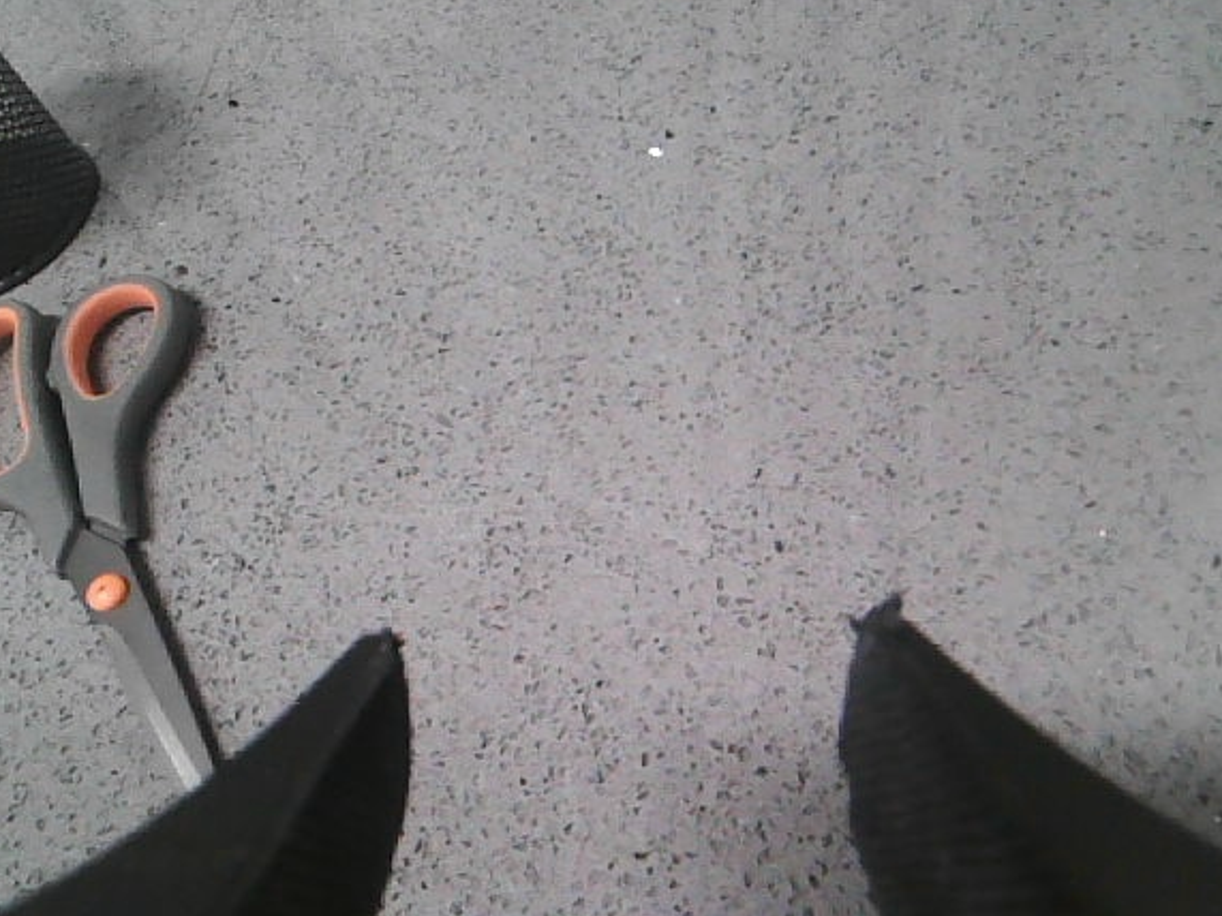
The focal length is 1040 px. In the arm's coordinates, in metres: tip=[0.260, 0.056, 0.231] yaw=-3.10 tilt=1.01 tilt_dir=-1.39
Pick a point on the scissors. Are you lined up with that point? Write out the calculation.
Scissors: at (71, 480)
Spot straight below the gripper: (769, 908)
Gap right in the image ≈ -0.179 m
Gap up in the image ≈ 0.120 m
Image right, in the arm's axes = (cos(yaw), sin(yaw)) = (cos(-3.10), sin(-3.10)) = (-0.999, -0.042)
Image up, in the arm's axes = (-sin(yaw), cos(yaw)) = (0.042, -0.999)
Move = gap right × image right + gap up × image up = -0.179 × (-0.999, -0.042) + 0.120 × (0.042, -0.999) = (0.184, -0.112) m
Target = tip + move = (0.260, 0.056) + (0.184, -0.112) = (0.444, -0.056) m
Distance to move = √(0.184² + (-0.112)²) = 0.215 m
Lined up (within 0.02 m)? 0.215 ≥ 0.02, so no
